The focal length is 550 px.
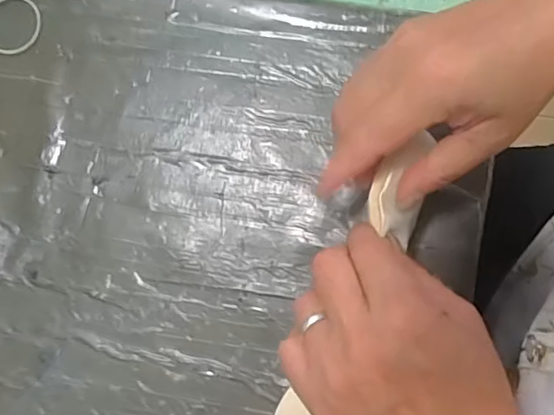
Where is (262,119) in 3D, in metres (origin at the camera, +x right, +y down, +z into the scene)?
(-0.010, -0.059, 0.364)

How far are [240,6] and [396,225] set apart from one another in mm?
190

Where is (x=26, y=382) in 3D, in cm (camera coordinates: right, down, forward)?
(-16.0, 11.1, 36.9)

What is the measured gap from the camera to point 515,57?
0.753 ft

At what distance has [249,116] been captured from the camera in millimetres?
365

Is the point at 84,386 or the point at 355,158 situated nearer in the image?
the point at 355,158

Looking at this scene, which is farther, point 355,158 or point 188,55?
point 188,55

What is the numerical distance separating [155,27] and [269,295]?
0.648 ft

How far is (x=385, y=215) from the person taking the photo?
0.28m

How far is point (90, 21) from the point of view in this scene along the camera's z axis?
1.245 feet

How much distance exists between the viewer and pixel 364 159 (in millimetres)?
257

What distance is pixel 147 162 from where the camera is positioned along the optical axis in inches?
14.62

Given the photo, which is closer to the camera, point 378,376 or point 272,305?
point 378,376

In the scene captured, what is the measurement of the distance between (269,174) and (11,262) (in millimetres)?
180

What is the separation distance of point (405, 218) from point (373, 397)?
3.80 inches

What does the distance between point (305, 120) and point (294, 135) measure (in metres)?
0.01

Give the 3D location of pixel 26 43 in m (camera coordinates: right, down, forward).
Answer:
(-0.173, -0.114, 0.384)

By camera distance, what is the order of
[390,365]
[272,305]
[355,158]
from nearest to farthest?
[390,365], [355,158], [272,305]

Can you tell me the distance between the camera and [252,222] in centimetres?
36.0

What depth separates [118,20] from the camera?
1.242 feet

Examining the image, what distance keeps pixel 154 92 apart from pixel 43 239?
4.81 inches

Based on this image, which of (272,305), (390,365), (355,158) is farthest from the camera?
(272,305)

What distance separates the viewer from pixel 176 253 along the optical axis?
365 mm
